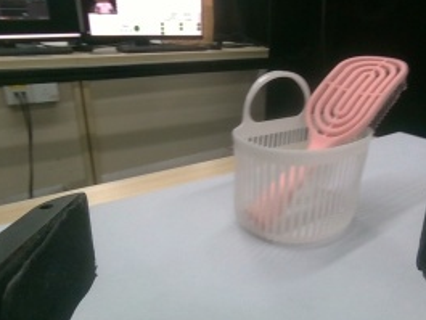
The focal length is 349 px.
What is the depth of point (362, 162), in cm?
31.1
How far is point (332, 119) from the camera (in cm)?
34.6
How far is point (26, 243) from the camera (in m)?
0.067
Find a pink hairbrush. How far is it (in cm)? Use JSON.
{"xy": [352, 100], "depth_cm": 34.3}
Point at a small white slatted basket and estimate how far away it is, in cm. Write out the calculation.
Pixel: (301, 190)
Opposite edges: (233, 146), (361, 174)
Size in the image = √((361 − 233)² + (174 − 146)²) = 131 px
Physical size ≈ 11.5 cm
Depth = focal length × physical size / size in the image = 349 × 11.5 / 131 = 30.6 cm
